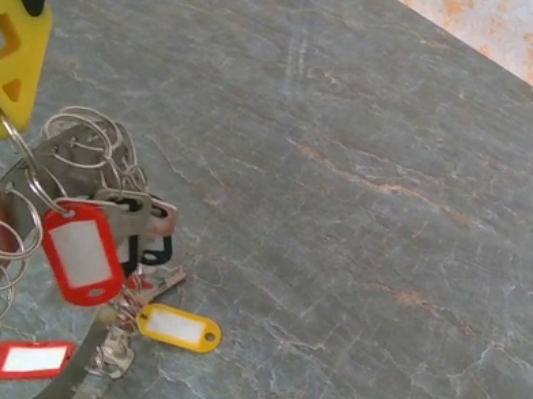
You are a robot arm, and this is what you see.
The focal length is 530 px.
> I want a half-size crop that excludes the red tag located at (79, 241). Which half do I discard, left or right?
left
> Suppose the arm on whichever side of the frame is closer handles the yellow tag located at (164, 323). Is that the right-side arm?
no
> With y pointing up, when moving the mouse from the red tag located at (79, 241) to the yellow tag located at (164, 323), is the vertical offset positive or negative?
negative
